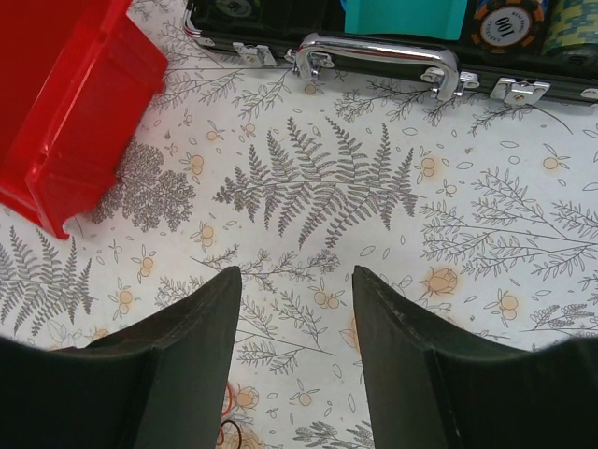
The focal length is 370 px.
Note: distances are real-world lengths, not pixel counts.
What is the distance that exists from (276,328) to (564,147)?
23.8 centimetres

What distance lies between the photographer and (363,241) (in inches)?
10.61

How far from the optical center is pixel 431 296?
0.257m

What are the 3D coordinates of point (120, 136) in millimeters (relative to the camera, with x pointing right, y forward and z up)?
(-148, 301, 76)

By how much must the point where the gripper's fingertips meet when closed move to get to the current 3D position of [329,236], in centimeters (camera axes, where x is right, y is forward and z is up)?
(2.4, 12.6, 1.3)

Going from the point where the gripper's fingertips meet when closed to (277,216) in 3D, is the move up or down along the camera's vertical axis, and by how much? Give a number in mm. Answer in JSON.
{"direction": "up", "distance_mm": 28}

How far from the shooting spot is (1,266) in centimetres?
34.7

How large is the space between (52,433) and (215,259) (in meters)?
0.256

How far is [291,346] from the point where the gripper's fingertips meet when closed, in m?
0.147

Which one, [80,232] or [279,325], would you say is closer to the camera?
[279,325]

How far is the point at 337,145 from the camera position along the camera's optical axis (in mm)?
277

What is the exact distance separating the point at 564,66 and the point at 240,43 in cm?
20.6

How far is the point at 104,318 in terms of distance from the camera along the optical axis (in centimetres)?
31.8

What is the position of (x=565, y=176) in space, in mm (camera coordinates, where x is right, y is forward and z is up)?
(177, 241, 35)

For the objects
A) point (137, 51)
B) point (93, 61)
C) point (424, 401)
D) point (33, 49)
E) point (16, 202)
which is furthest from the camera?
point (33, 49)

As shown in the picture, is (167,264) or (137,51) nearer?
(137,51)

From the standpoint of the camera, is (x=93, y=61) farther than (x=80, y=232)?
No

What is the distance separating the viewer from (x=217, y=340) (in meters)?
0.106

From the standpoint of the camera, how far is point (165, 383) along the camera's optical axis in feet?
0.222

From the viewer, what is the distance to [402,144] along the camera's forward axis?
0.874 feet

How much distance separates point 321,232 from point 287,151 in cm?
6.9

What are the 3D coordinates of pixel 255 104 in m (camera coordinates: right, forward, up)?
(-0.035, 0.295, 0.100)

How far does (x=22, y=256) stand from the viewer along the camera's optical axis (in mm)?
342

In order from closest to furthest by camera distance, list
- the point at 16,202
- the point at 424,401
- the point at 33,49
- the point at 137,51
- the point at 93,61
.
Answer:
the point at 424,401, the point at 93,61, the point at 137,51, the point at 16,202, the point at 33,49

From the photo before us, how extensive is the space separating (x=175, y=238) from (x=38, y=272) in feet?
0.477

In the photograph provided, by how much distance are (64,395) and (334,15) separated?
11.15 inches

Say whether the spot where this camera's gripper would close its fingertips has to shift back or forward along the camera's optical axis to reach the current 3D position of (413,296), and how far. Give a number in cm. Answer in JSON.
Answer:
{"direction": "forward", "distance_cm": 11.1}
